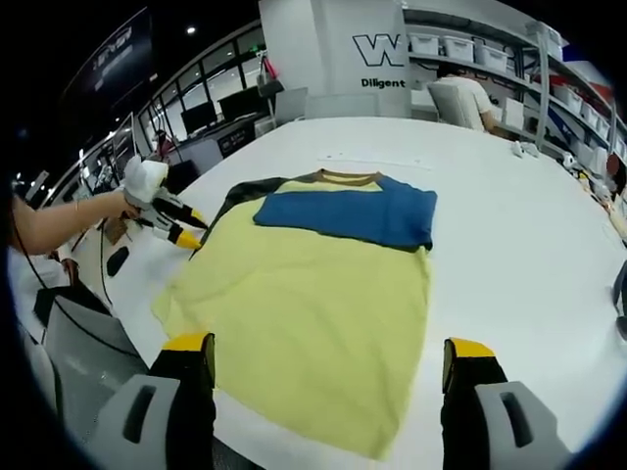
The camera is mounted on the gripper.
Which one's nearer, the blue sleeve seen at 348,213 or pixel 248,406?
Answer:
Pixel 248,406.
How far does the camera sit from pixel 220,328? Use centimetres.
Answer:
Roughly 21.0 centimetres.
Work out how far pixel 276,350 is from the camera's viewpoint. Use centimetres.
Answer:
Roughly 18.7 centimetres.
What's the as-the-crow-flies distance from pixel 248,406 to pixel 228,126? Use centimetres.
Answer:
Roughly 240.5 centimetres.
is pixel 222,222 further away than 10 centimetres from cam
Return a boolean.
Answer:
True
